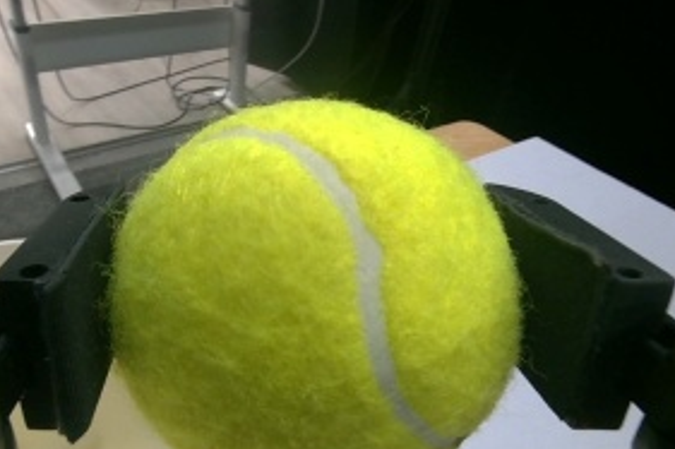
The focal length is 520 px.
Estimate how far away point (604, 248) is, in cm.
8.1
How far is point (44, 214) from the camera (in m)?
1.544
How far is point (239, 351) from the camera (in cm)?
7.5
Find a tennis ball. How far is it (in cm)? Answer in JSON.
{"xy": [315, 298], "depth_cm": 7.3}
